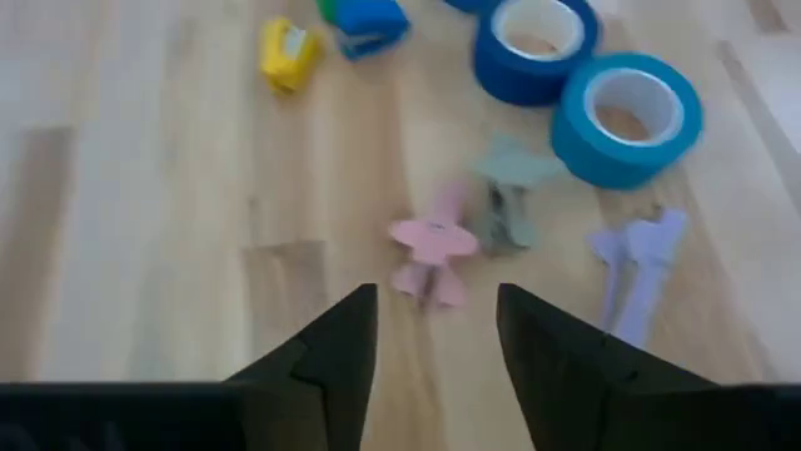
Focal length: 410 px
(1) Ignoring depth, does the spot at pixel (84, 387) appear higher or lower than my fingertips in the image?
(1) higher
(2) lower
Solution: 2
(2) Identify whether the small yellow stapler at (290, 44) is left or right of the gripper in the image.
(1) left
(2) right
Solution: 1
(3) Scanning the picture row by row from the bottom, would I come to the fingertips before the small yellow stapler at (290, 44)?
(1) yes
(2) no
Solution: 1
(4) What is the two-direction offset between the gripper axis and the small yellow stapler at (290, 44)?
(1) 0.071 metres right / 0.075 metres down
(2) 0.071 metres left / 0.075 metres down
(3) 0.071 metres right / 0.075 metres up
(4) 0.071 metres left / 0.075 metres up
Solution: 4
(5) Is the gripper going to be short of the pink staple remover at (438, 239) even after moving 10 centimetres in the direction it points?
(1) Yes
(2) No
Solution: 2
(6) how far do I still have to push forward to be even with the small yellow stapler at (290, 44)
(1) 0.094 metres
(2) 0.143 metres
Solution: 2
